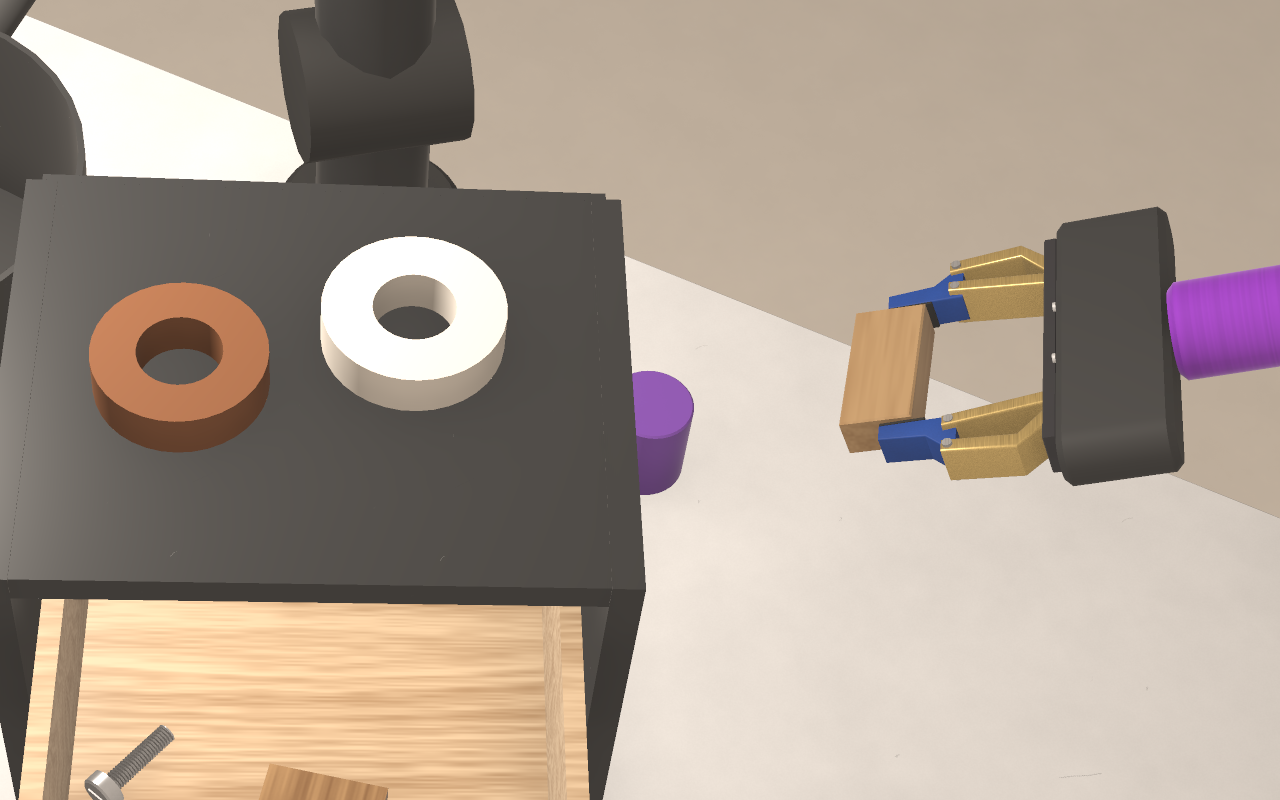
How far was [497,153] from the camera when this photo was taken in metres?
2.23

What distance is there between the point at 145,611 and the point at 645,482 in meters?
0.28

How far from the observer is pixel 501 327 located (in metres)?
0.91

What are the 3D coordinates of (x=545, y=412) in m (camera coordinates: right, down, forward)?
(-0.036, 0.005, 0.908)

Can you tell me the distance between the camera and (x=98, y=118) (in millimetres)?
1270

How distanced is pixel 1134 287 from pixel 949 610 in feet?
0.60

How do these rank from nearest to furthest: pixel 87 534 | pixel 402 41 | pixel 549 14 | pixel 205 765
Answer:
pixel 87 534 < pixel 205 765 < pixel 402 41 < pixel 549 14

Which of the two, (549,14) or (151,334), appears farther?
(549,14)

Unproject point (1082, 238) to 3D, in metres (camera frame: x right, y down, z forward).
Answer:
(0.205, -0.075, 1.104)

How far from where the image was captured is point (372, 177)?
1.15m

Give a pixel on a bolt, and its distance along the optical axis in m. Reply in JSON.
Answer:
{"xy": [127, 767], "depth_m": 0.897}

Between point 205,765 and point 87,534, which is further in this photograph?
point 205,765

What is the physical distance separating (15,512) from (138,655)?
0.11 metres

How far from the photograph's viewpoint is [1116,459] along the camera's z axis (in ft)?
3.31

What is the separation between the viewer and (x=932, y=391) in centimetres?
121.9

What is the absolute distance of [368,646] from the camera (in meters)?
0.95

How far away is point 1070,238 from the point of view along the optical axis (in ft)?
3.63

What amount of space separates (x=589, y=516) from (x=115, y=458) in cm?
17.5

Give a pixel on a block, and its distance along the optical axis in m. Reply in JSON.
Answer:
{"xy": [886, 373], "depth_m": 1.089}
